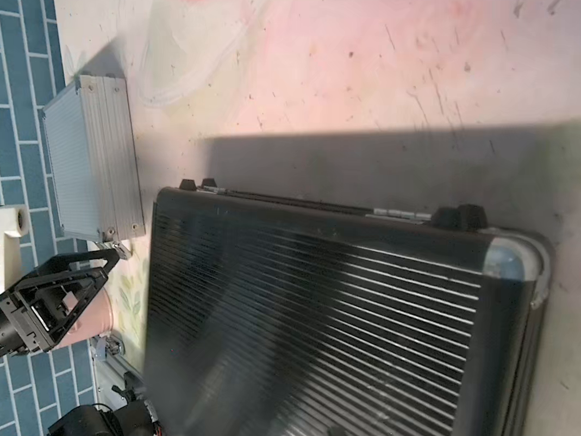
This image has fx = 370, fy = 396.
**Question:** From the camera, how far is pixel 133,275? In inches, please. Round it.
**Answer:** About 21 inches from the camera.

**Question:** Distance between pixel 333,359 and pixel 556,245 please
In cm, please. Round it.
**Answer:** Estimated: 12 centimetres.

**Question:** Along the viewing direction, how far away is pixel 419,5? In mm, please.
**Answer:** It's roughly 233 millimetres from the lens.

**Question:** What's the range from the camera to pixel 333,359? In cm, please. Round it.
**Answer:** Depth: 22 centimetres.

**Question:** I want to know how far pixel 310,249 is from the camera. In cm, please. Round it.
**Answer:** That's 22 centimetres.

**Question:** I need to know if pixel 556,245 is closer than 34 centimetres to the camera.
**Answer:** yes

